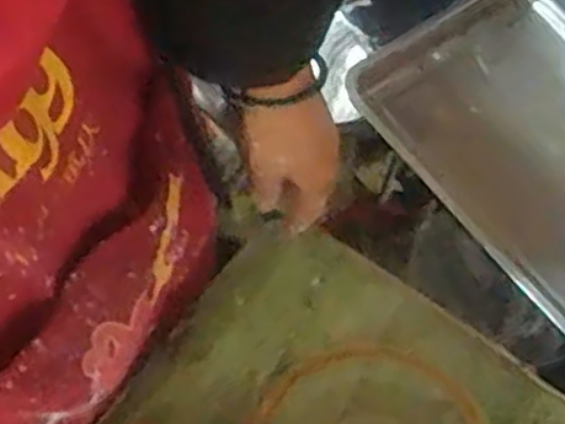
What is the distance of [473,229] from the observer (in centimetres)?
91.1

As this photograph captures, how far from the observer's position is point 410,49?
1.05 metres

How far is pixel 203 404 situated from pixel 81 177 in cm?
28.6

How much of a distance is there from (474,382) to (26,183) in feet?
1.35

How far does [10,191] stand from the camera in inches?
13.05

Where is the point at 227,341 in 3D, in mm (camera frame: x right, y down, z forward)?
(-41, 96, 652)

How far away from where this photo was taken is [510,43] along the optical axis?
1064 millimetres

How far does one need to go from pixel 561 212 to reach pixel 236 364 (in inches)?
19.46

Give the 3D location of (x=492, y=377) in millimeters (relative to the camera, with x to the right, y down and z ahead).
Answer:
(158, 123, 647)

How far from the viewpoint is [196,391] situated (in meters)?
0.63

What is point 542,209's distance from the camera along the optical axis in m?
0.97

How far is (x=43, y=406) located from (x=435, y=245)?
35.74 inches

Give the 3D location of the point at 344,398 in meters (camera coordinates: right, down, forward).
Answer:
(0.046, 0.137, 0.641)

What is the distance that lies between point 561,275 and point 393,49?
13.56 inches

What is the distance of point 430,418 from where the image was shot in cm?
62.5

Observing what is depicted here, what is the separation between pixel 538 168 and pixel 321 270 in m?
0.42

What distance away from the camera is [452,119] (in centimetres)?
100.9

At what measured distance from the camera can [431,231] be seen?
128.3cm
